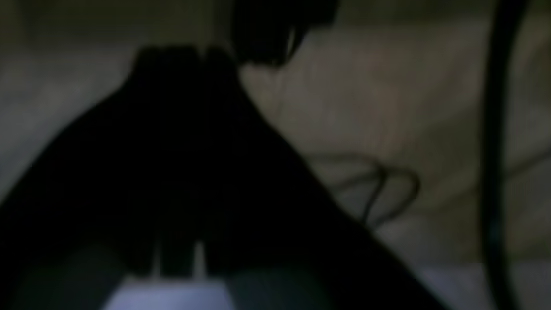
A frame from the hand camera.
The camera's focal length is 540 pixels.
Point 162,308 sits 1262mm from the camera.
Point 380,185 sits 1064mm from the camera.
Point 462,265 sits 1365mm from the camera.
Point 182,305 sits 1273mm from the camera.
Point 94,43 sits 718mm from the camera.
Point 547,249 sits 1367mm from the camera.
